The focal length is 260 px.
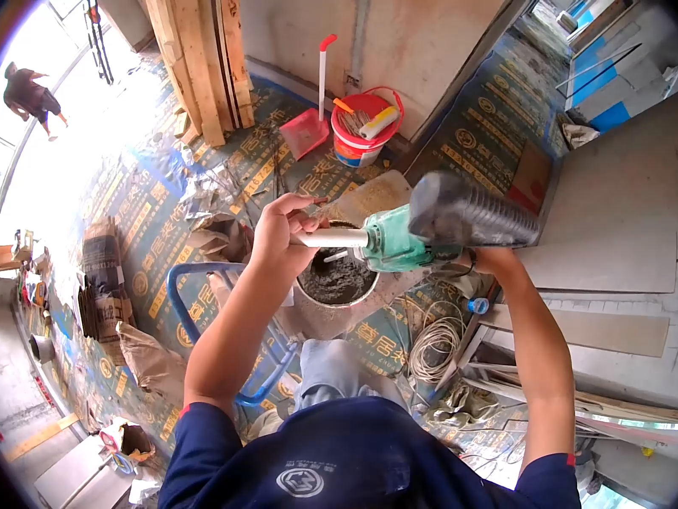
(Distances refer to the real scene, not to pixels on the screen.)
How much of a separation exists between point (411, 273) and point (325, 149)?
0.87 metres

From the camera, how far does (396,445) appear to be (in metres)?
0.28

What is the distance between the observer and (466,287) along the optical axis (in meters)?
1.29

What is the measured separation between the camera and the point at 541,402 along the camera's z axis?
23.7 cm

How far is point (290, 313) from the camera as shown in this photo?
3.977ft

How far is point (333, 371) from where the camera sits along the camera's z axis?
24.64 inches

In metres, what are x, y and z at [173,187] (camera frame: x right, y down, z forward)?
(-1.061, -0.432, 1.388)

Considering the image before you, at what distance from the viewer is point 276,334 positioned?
1006mm

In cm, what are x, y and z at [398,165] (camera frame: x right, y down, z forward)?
(34.2, -52.1, 143.7)

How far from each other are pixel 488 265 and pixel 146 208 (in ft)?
6.09

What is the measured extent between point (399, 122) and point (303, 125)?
64.9 centimetres

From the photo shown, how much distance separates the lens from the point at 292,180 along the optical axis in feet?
4.81

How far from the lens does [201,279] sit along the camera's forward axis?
4.733ft

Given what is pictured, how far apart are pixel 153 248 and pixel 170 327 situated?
0.52 m

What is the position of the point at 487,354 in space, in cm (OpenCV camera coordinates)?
(101.5, 68.9, 148.8)

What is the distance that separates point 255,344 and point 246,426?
4.467 feet

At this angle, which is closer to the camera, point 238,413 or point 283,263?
point 283,263

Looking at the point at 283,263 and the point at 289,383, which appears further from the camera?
the point at 289,383

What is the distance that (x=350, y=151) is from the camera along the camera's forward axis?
50.74 inches

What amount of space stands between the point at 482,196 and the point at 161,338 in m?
1.70
